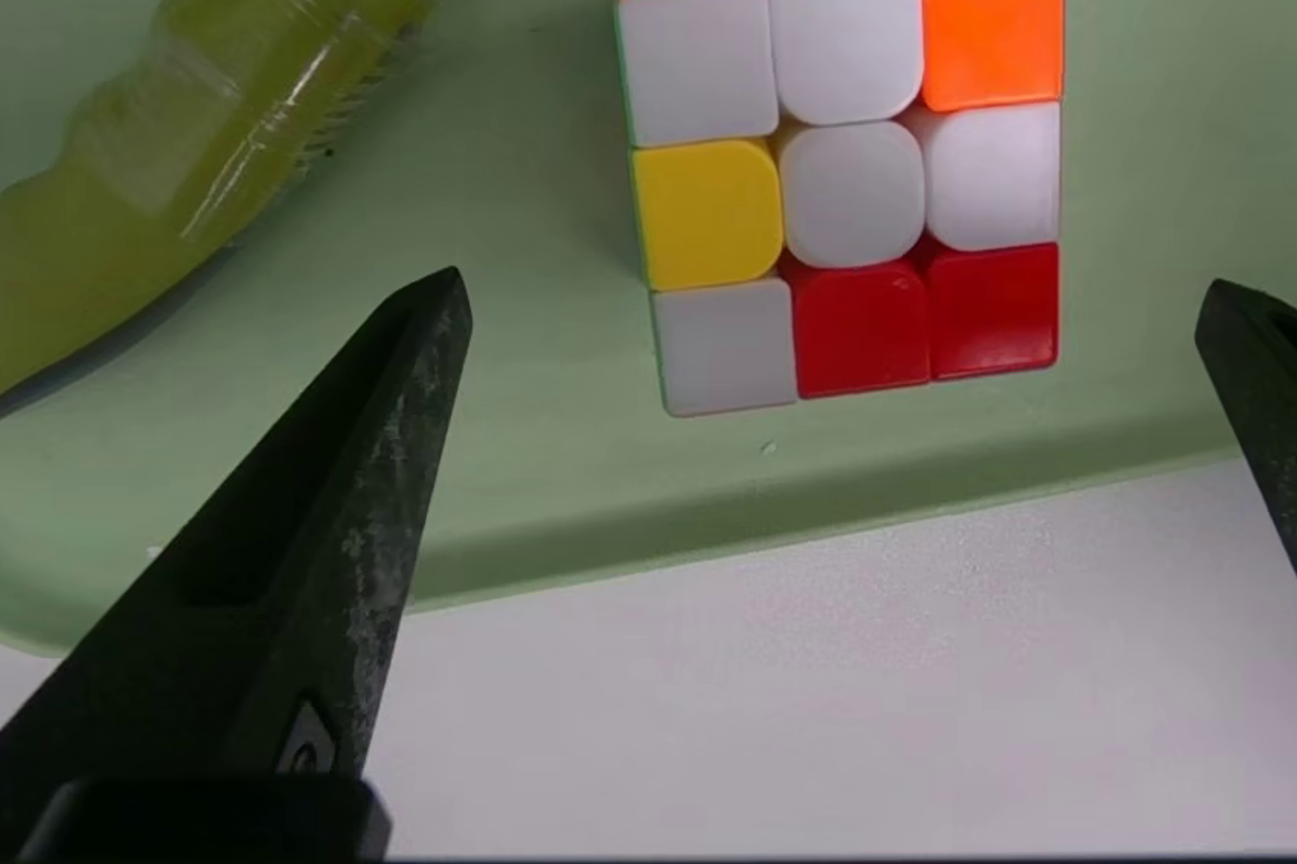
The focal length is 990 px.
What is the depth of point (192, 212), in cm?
14.2
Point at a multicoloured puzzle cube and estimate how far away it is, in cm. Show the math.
Location: (848, 179)
Edges: (636, 203), (1059, 159)
Size in pixels = sqrt((1059 - 636)^2 + (203 - 159)^2) = 425 px
Actual size ≈ 5.4 cm
Distance from the camera = focal length * actual size / size in pixels = 990 * 5.4 / 425 = 12.6 cm
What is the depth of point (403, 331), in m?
0.11
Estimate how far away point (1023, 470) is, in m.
0.20
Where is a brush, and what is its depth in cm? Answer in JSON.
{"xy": [163, 163], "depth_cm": 13.8}
